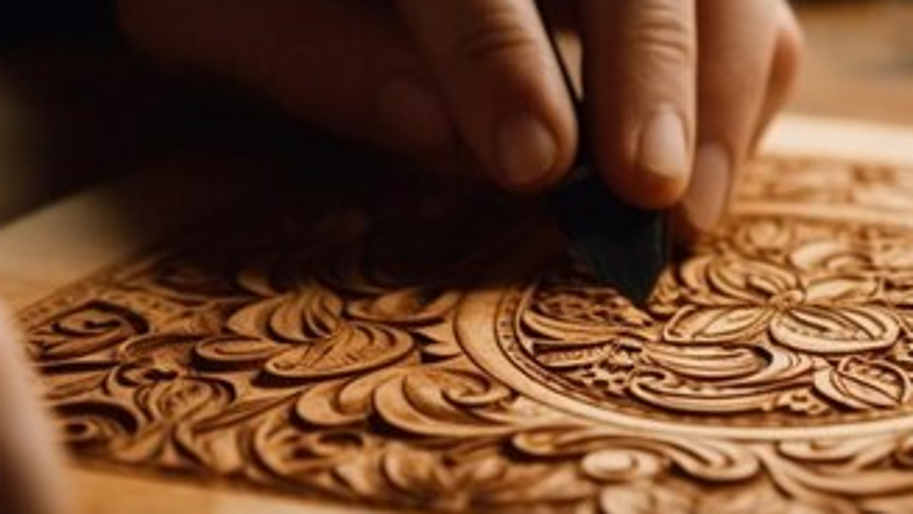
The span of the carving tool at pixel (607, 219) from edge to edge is 0.021 meters.
